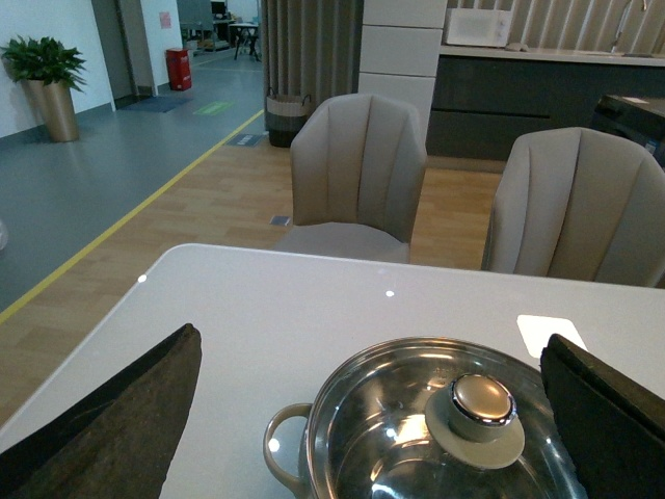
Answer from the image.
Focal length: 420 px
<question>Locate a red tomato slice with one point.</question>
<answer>not found</answer>
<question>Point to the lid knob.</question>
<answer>[482, 400]</answer>
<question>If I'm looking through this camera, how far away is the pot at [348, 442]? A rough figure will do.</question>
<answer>roughly 36 cm</answer>
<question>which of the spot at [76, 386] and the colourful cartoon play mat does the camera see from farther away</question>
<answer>colourful cartoon play mat not visible</answer>
